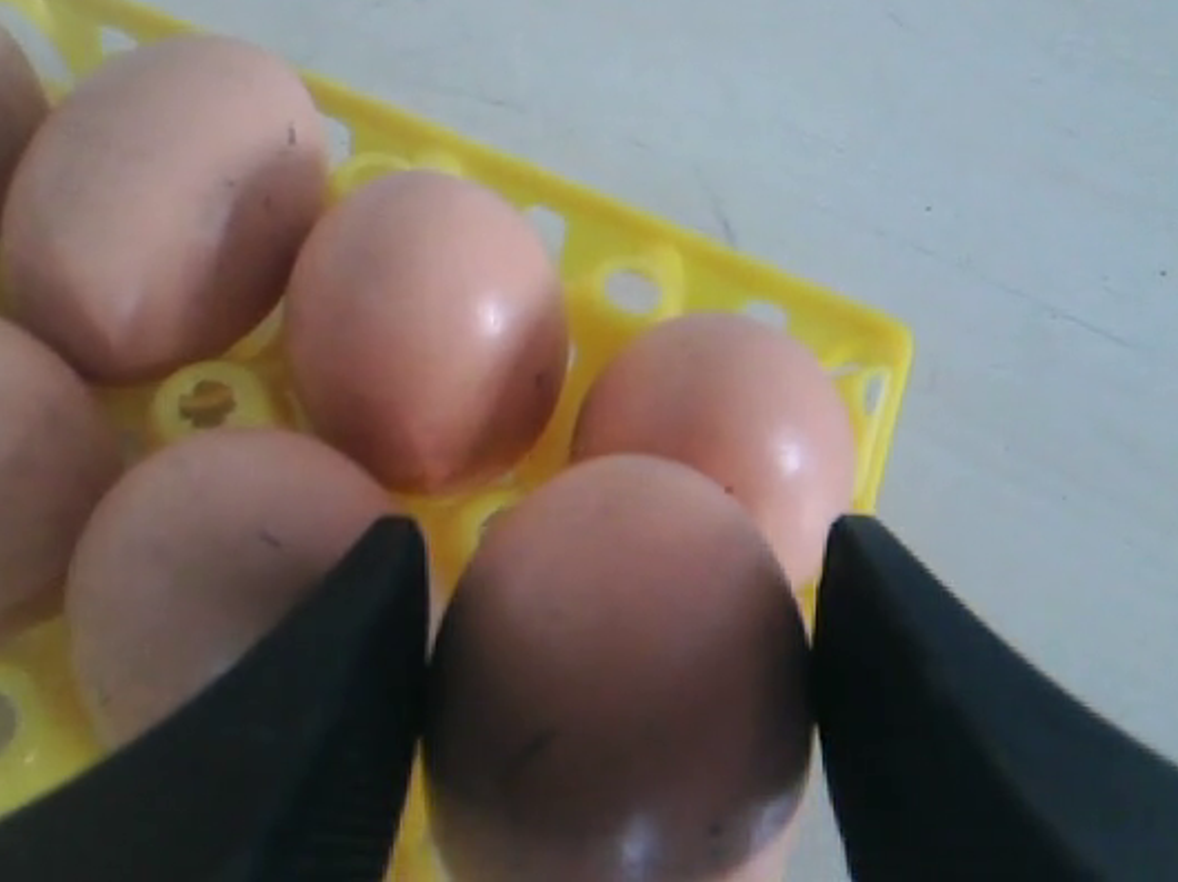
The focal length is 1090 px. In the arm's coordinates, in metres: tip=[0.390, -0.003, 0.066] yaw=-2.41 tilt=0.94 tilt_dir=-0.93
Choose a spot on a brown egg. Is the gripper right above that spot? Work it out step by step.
Brown egg: at (621, 685)
Where the gripper would land: (627, 592)
Error right in the image ≈ -0.003 m
Error up in the image ≈ -0.014 m
Image right, in the arm's axes = (cos(yaw), sin(yaw)) = (cos(-2.41), sin(-2.41)) = (-0.744, -0.668)
Image up, in the arm's axes = (-sin(yaw), cos(yaw)) = (0.668, -0.744)
Move = error right · image right + error up · image up = -0.003 · (-0.744, -0.668) + (-0.014) · (0.668, -0.744) = (-0.007, 0.012) m
New position = tip + move = (0.390, -0.003) + (-0.007, 0.012) = (0.383, 0.009) m
Length of the move = √((-0.007)² + 0.012²) = 0.014 m
Lined up (within 0.02 m)? 0.014 < 0.02, so yes
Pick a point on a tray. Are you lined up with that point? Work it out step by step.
Tray: at (870, 349)
Where the gripper would land: (627, 592)
Error right in the image ≈ 0.057 m
Error up in the image ≈ 0.071 m
Image right, in the arm's axes = (cos(yaw), sin(yaw)) = (cos(-2.41), sin(-2.41)) = (-0.744, -0.668)
Image up, in the arm's axes = (-sin(yaw), cos(yaw)) = (0.668, -0.744)
Move = error right · image right + error up · image up = 0.057 · (-0.744, -0.668) + 0.071 · (0.668, -0.744) = (0.005, -0.091) m
New position = tip + move = (0.390, -0.003) + (0.005, -0.091) = (0.395, -0.094) m
Length of the move = √(0.005² + (-0.091)²) = 0.091 m
Lined up (within 0.02 m)? 0.091 ≥ 0.02, so no
